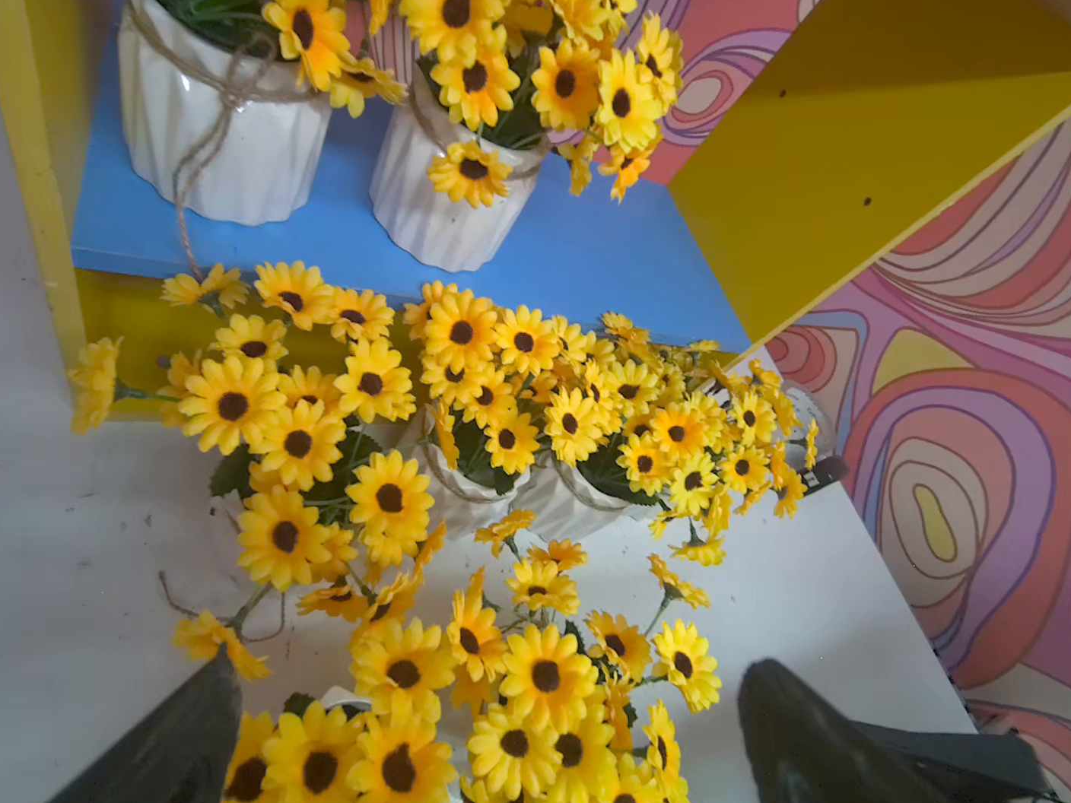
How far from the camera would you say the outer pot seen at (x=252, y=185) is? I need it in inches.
9.7 in
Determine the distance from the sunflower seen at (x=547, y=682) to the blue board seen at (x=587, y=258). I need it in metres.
0.296 m
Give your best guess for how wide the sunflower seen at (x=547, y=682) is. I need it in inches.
1.4 in
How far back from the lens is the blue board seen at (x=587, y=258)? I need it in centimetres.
40.5 cm
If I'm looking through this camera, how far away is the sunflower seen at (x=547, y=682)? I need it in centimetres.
20.5 cm
